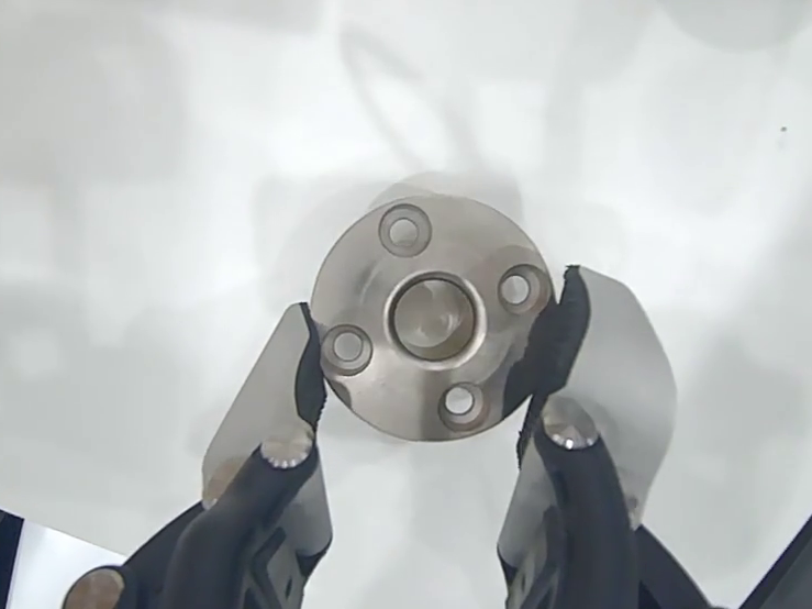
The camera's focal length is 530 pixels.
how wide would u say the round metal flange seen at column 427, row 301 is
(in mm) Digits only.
45
